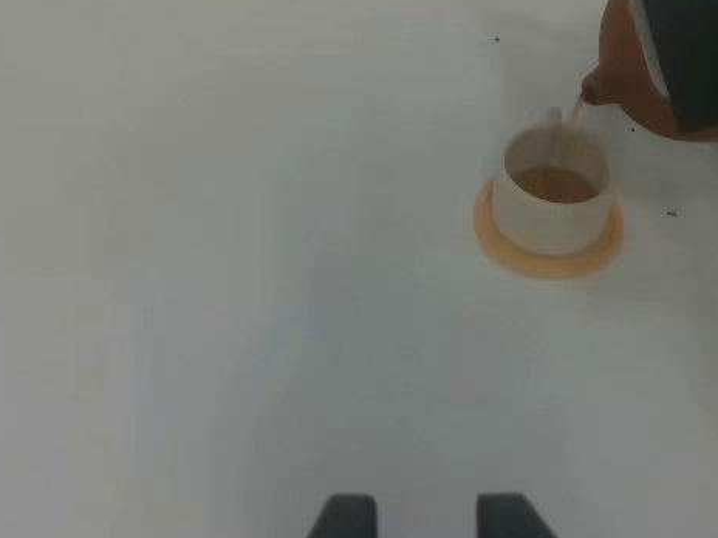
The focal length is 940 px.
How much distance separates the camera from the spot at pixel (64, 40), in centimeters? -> 49 centimeters
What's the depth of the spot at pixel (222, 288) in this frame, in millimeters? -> 392 millimeters
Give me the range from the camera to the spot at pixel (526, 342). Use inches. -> 15 inches
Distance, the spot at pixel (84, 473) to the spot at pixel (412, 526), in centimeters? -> 12 centimeters
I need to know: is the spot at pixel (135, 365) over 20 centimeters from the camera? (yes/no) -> Yes
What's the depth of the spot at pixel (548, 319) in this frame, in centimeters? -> 37 centimeters
